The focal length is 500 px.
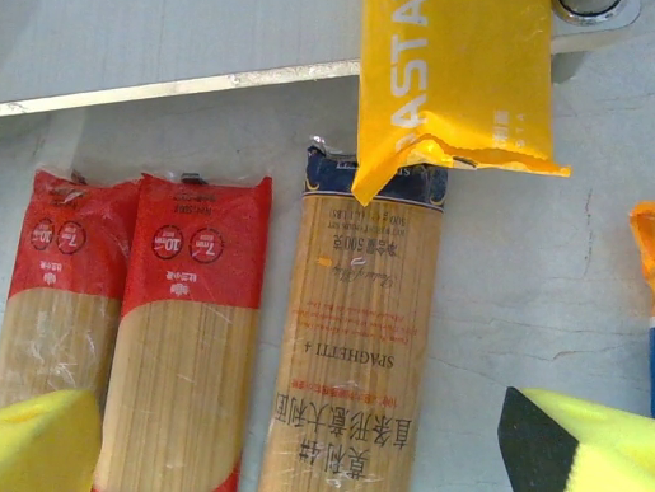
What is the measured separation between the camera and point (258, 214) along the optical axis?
0.945ft

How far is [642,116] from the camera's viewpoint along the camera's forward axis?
274 mm

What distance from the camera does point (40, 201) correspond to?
1.017ft

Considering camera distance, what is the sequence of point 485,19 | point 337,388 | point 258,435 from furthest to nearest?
1. point 258,435
2. point 337,388
3. point 485,19

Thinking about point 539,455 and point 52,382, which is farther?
point 52,382

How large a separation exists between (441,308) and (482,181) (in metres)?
0.075

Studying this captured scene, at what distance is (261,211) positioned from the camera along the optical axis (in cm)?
28.9

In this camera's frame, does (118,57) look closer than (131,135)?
Yes

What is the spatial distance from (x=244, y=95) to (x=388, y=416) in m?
0.214

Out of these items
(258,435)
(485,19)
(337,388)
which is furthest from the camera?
(258,435)

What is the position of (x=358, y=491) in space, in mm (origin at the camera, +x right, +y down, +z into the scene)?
(15, 119, 248)

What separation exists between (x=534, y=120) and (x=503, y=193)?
8.7 cm

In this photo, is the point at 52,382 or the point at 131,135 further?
the point at 131,135

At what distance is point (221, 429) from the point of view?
0.269 metres

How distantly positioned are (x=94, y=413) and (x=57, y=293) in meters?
0.235

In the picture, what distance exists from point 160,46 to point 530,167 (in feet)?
0.659

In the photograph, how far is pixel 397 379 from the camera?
255mm

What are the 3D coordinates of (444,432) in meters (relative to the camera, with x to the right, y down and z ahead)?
(0.061, 0.098, 0.269)

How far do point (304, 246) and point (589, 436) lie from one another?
21.0 cm

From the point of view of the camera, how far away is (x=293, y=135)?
1.024ft

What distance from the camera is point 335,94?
311 millimetres

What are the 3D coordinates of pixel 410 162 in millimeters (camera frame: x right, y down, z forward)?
(36, -37, 221)

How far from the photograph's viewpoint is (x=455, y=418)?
0.883ft
